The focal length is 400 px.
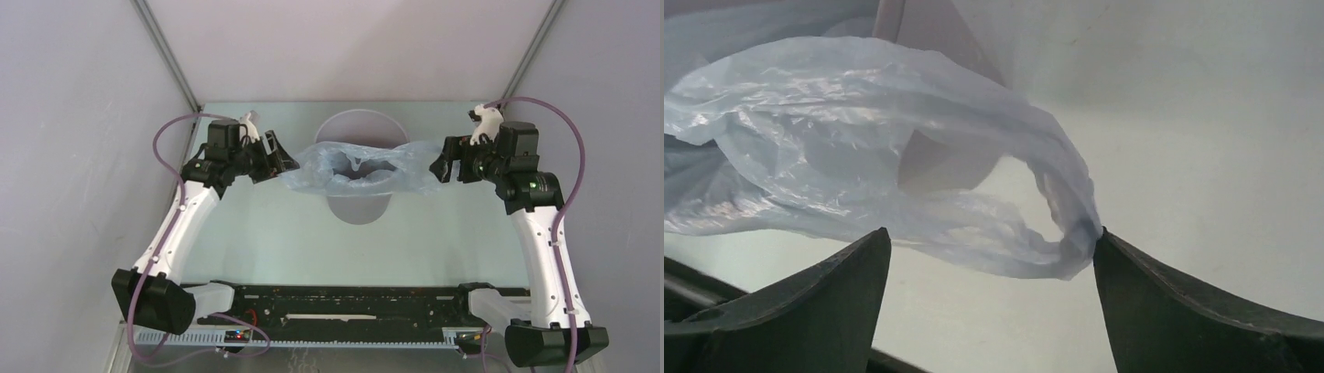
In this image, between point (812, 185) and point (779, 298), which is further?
point (812, 185)

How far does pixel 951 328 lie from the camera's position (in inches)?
17.45

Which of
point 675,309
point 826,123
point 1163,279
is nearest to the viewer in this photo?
point 1163,279

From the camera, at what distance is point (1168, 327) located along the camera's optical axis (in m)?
0.087

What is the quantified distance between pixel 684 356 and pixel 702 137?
16.6 centimetres

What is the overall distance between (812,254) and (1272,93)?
0.545m

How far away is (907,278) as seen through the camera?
1.529ft

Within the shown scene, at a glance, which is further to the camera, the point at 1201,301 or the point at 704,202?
the point at 704,202

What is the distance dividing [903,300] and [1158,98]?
1.177 ft

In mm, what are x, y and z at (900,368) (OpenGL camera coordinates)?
(-111, -216, -460)

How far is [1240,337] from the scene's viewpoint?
0.200 feet

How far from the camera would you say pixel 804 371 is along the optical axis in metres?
0.081

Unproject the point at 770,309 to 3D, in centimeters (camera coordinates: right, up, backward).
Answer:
(-4.3, -2.4, -7.6)

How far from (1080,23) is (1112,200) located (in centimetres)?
19.2

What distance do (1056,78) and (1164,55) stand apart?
0.109 metres

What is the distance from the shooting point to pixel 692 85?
0.593 feet

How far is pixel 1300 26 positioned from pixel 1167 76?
0.388ft

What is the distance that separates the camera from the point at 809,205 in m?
0.181

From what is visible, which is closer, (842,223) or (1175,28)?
(842,223)

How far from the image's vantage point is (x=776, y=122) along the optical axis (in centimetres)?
17.4

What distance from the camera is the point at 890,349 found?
0.466 m

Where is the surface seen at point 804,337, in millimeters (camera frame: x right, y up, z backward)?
(-39, -31, -81)

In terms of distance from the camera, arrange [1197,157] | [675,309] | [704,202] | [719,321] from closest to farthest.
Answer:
[719,321] → [704,202] → [1197,157] → [675,309]
